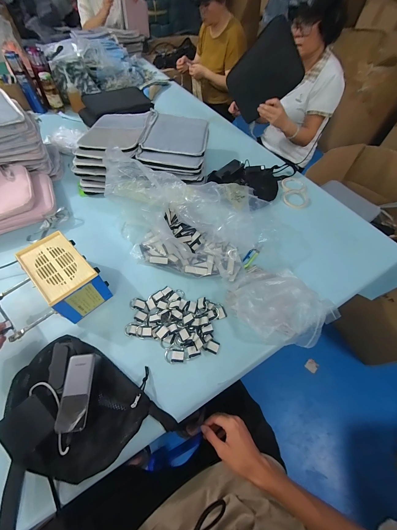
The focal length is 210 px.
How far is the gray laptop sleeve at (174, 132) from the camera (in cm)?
77.9
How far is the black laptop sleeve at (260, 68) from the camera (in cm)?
86.6
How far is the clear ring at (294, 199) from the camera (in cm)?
78.9
